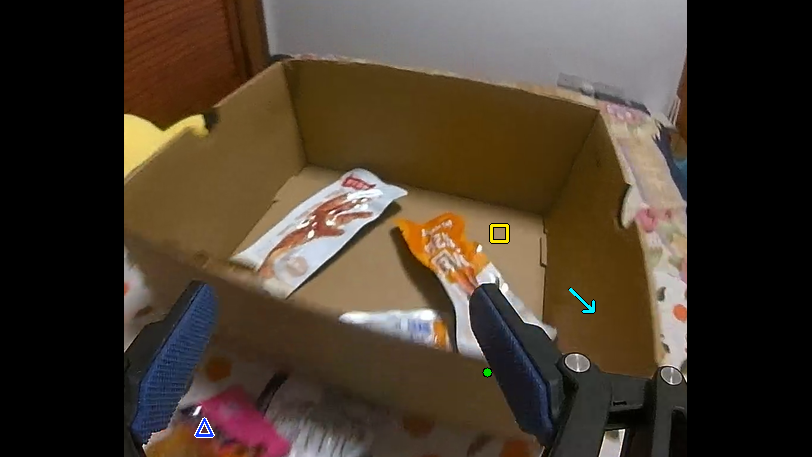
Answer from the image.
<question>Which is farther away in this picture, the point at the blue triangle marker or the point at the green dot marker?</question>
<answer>The point at the blue triangle marker.</answer>
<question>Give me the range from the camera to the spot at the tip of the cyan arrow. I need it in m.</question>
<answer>0.202 meters.</answer>
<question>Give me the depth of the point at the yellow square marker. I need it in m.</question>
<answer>0.341 meters.</answer>
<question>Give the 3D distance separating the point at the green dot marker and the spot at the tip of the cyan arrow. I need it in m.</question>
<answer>0.107 meters.</answer>
